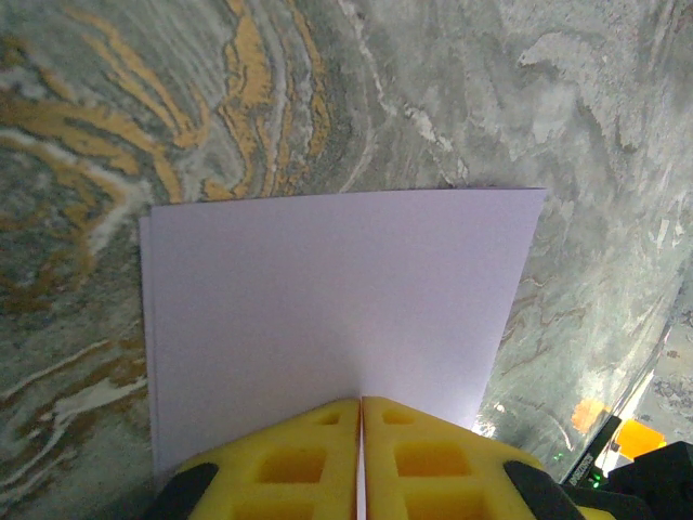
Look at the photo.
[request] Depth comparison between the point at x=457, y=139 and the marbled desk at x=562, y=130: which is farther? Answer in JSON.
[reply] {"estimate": "marbled desk at x=562, y=130"}
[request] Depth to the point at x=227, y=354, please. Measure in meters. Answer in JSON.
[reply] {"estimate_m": 0.063}
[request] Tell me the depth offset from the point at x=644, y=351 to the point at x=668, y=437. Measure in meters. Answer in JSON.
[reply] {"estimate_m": 0.161}
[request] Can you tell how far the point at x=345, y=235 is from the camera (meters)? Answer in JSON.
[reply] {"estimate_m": 0.072}
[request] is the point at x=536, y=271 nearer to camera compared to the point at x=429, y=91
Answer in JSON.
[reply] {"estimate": false}
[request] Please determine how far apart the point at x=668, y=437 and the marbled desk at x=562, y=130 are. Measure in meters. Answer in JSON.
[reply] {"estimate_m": 0.696}
